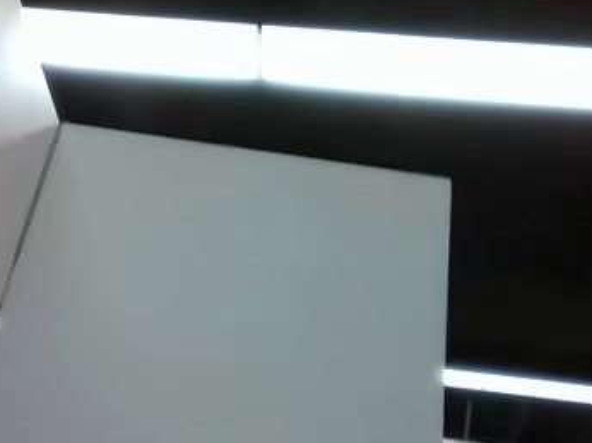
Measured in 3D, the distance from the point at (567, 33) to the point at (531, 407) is 2.17 metres.
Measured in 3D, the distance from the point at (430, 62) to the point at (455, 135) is 0.57 metres.
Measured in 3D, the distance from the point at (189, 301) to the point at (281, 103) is 2.87 metres.
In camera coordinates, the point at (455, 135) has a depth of 3.73 metres.
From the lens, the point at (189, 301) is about 0.95 metres away.
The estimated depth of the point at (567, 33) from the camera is 3.33 metres.
